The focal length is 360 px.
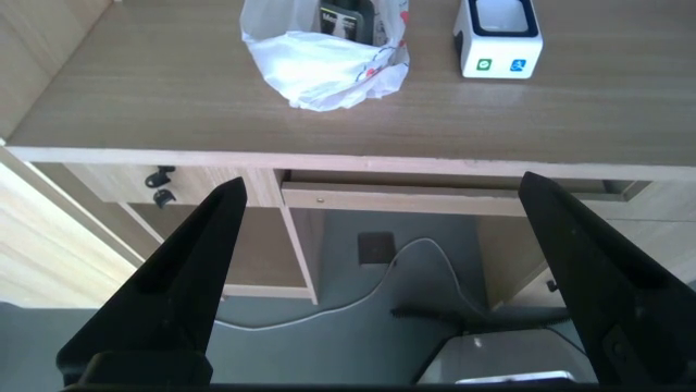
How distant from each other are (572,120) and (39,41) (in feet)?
2.29

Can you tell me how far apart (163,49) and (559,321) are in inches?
43.84

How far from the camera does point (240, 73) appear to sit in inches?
19.62

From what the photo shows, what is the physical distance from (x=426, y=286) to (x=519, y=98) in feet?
2.23

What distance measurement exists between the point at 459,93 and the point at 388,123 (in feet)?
0.38

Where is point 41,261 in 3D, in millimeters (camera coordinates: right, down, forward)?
(-600, 103, 690)

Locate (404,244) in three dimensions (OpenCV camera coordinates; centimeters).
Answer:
(16.1, 11.5, 111.3)

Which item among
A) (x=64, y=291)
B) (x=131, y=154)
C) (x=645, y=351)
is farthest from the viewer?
(x=64, y=291)

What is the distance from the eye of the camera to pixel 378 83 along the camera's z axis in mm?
447

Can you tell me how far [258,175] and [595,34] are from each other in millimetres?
561

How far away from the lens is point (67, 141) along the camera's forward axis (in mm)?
430

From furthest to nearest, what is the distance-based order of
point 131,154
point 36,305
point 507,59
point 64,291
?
point 36,305 → point 64,291 → point 507,59 → point 131,154

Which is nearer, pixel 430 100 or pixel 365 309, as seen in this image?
pixel 430 100

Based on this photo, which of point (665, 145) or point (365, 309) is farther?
point (365, 309)

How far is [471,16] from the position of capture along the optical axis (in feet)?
1.54

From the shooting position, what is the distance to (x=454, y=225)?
1.15 metres

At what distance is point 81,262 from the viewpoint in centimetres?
68.8

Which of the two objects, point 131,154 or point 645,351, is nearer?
point 645,351

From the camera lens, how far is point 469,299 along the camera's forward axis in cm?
102.6

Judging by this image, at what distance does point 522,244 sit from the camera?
82.8 cm

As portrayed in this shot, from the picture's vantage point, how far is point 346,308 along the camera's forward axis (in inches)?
40.05

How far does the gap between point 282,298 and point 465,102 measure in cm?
77.5

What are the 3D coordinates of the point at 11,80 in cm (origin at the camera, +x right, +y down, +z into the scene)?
(-41.4, -15.6, 43.1)
